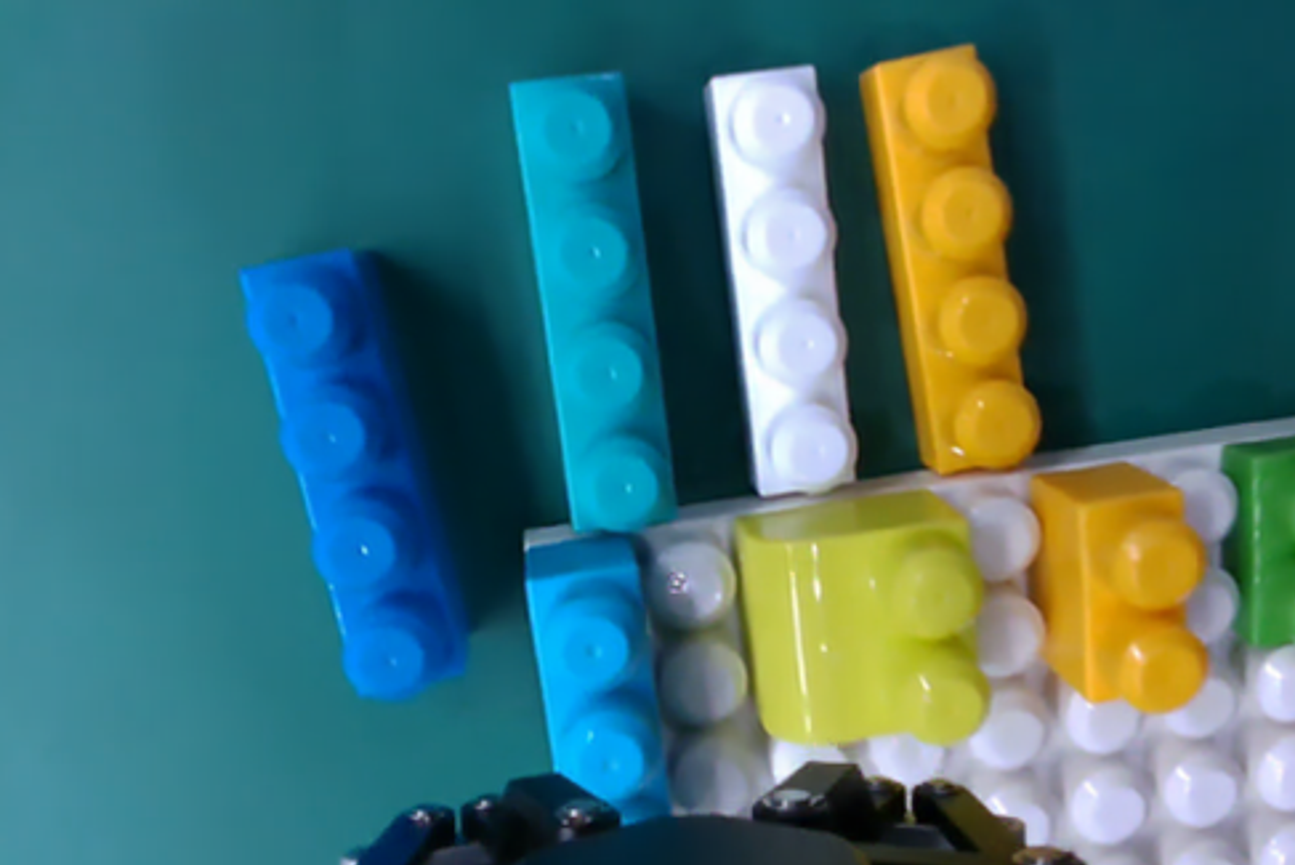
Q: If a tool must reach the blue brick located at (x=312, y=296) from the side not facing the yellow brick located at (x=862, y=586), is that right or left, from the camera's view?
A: Left
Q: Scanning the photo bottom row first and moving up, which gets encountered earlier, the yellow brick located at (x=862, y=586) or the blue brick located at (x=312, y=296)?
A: The yellow brick
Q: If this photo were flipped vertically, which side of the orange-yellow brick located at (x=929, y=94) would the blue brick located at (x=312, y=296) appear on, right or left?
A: Left
